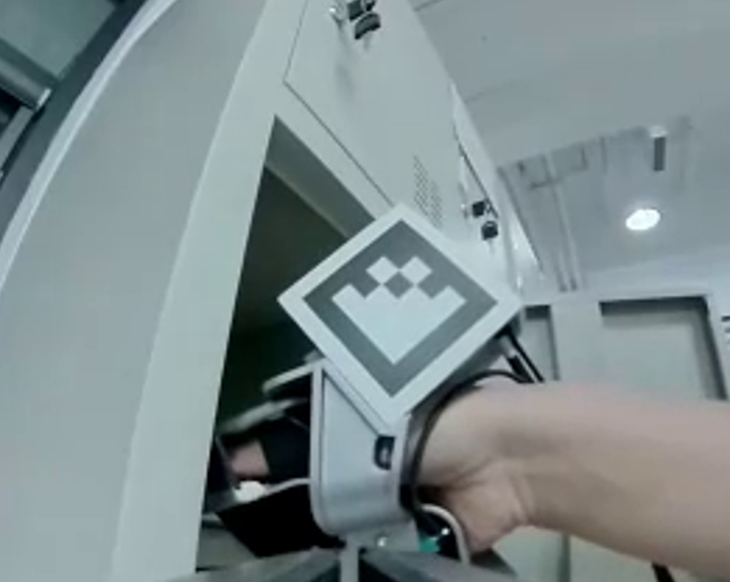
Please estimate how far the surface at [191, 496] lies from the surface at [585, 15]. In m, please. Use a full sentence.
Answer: The distance from the surface at [191, 496] to the surface at [585, 15] is 1.845 m.
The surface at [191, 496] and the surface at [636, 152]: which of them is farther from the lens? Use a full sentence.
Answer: Comparing the surface at [636, 152] and the surface at [191, 496], the more distant object is the surface at [636, 152].
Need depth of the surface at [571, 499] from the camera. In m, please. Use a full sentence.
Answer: In this image, the depth of the surface at [571, 499] is roughly 0.133 m.
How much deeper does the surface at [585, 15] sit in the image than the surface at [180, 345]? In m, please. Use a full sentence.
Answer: How much farther the surface at [585, 15] is than the surface at [180, 345] from the camera: 1.203 m.
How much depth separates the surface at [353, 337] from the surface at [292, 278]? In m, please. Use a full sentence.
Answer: The distance from the camera to the surface at [292, 278] exceeds that to the surface at [353, 337] by 0.222 m.
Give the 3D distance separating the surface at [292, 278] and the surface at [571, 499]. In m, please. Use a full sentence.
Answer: Between the surface at [292, 278] and the surface at [571, 499], the distance is 0.294 m.
